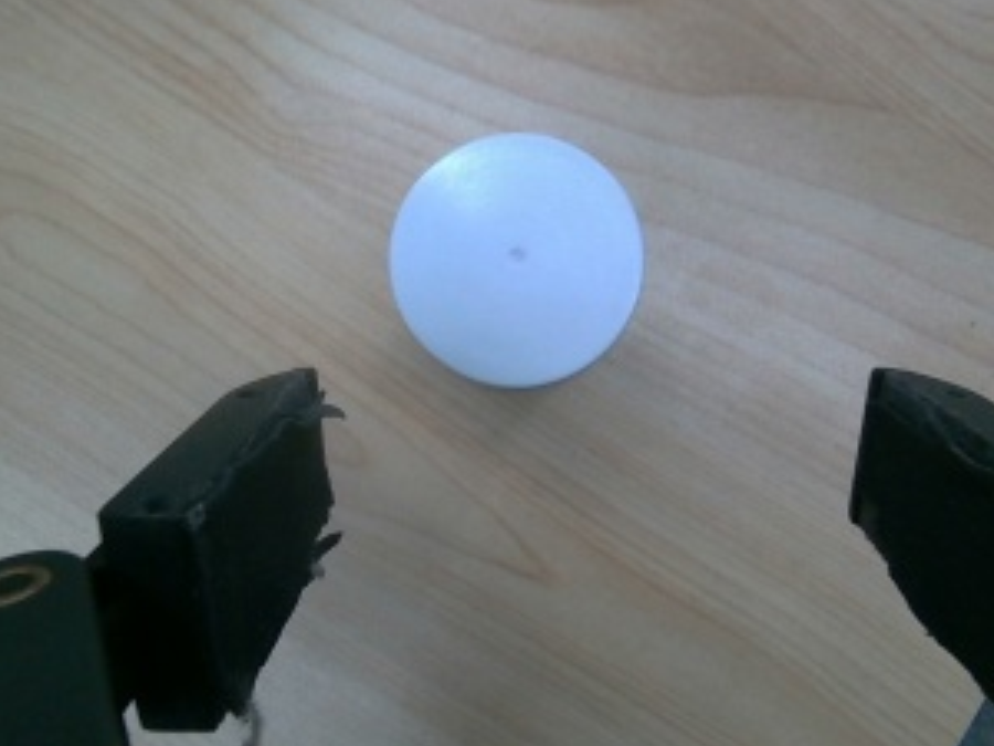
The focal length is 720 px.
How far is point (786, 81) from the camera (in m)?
0.168
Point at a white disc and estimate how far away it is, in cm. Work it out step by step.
Location: (515, 230)
Edge pixels: (516, 134), (516, 386)
Apparent size = 386 - 134 = 252 px
Physical size ≈ 4.0 cm
Depth = focal length × physical size / apparent size = 720 × 4.0 / 252 = 11.4 cm
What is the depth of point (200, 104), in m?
0.166
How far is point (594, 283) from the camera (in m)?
0.112
